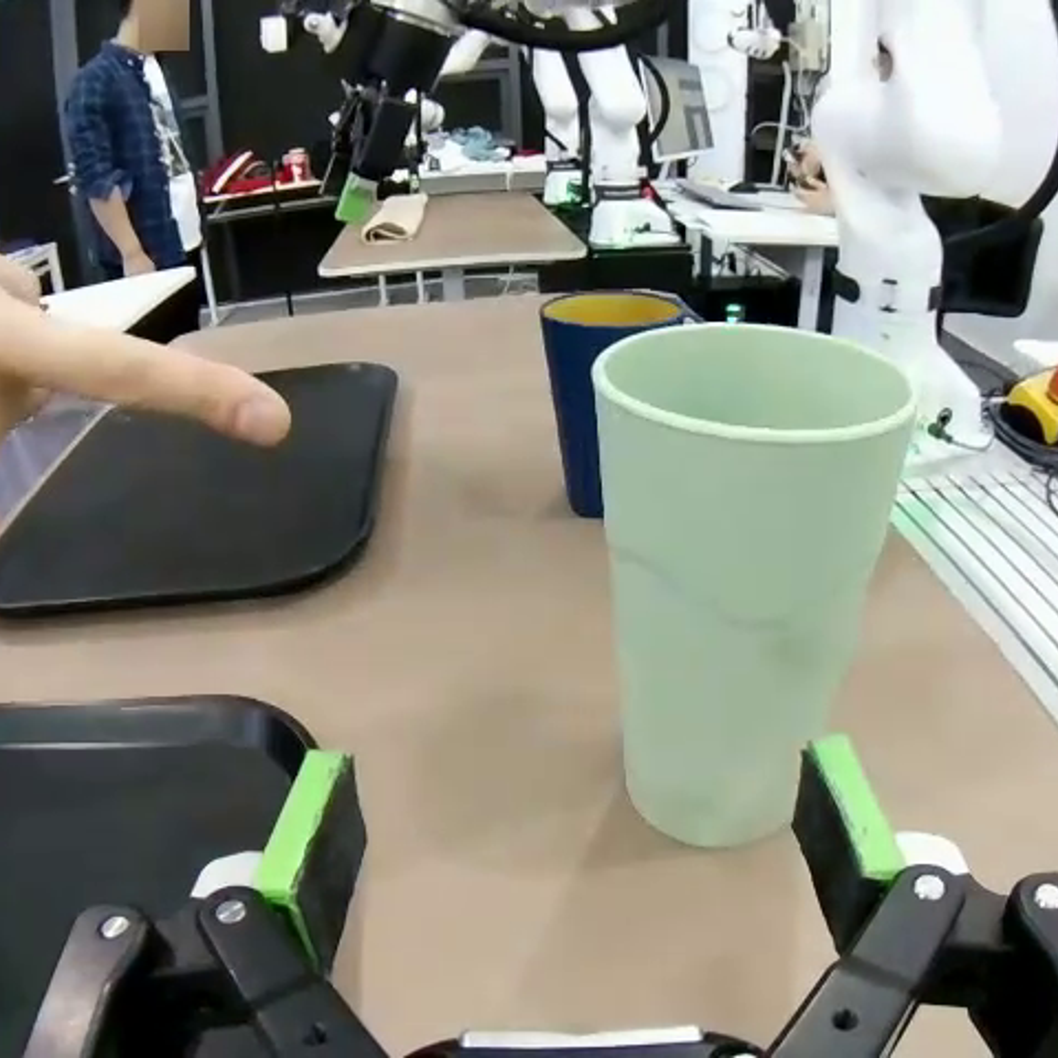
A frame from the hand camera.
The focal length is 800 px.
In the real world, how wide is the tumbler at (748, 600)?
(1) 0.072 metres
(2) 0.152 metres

1

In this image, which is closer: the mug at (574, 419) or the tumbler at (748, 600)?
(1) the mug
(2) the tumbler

2

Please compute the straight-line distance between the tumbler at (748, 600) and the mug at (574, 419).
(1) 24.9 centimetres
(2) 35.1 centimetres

1

